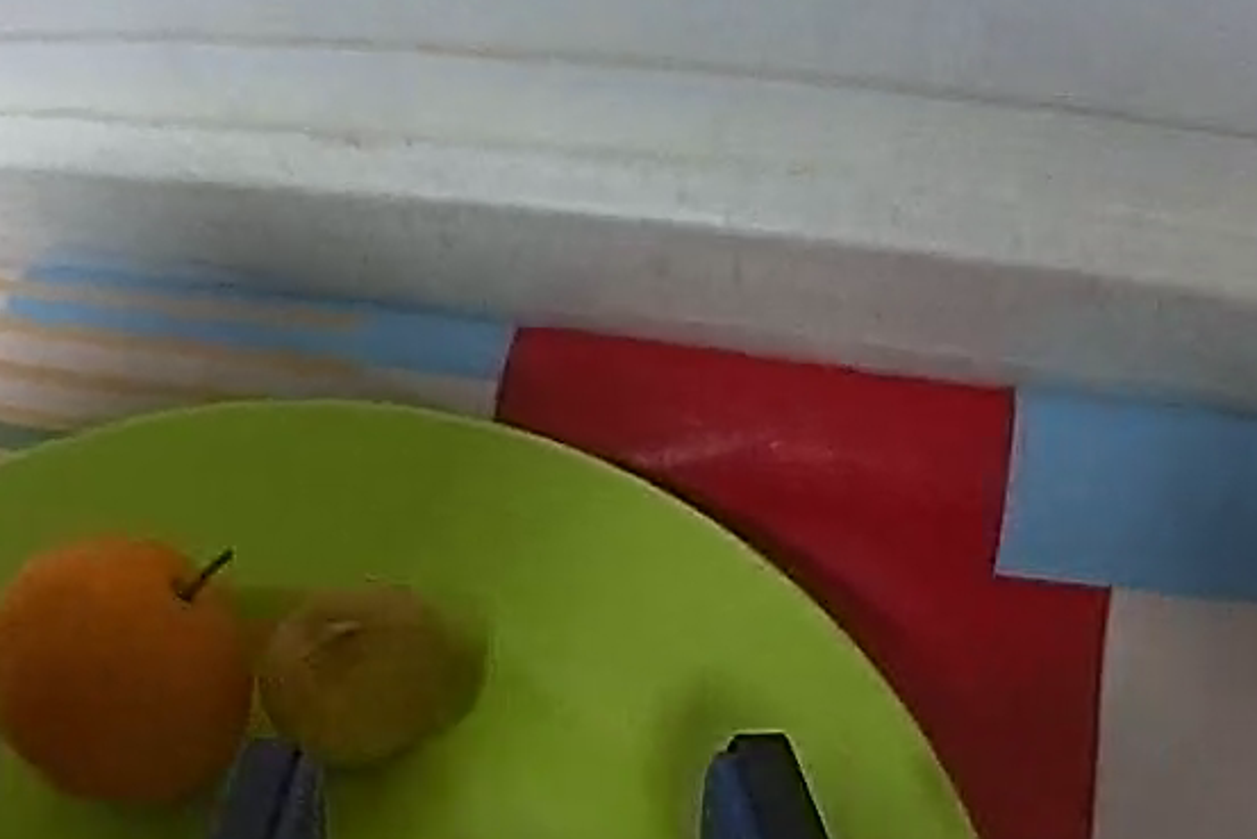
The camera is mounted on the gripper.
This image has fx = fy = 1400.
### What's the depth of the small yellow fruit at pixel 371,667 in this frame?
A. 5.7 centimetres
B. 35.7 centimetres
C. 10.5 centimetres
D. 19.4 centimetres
D

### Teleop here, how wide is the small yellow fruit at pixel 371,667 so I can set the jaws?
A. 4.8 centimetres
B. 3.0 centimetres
B

